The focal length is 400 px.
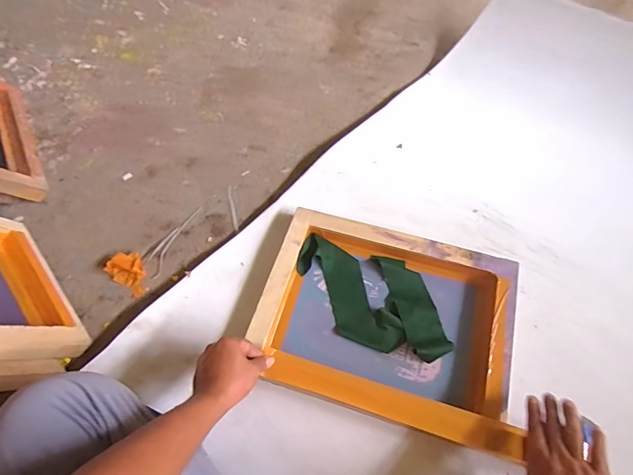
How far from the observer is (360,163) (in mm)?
858

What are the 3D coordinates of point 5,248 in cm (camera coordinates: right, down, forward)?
(-57.9, 2.1, 74.7)

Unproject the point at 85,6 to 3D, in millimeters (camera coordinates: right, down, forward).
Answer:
(-643, -644, 1120)

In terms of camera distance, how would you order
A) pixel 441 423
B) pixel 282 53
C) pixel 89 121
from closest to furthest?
1. pixel 441 423
2. pixel 89 121
3. pixel 282 53

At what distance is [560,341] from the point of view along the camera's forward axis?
0.682 metres

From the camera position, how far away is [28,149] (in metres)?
0.863

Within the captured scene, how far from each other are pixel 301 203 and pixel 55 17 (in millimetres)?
916

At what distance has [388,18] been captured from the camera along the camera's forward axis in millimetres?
1138

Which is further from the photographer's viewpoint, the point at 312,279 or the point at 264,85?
the point at 264,85

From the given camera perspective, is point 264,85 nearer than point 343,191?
No

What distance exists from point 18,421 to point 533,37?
1163 millimetres

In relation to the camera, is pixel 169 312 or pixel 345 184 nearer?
pixel 169 312

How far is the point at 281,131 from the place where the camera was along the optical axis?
92.8 centimetres

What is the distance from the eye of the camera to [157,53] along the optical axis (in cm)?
106.2

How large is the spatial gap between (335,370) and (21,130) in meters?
0.843

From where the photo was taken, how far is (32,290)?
70.8 centimetres

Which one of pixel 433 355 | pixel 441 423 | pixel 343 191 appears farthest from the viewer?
pixel 343 191

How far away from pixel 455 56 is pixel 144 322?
3.053 feet

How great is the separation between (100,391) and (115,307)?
0.271m

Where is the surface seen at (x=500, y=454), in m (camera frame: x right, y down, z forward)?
(0.255, 0.301, 0.558)

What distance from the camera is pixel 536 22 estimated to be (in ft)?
3.048

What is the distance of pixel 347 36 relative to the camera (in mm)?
1096

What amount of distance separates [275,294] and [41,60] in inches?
35.49
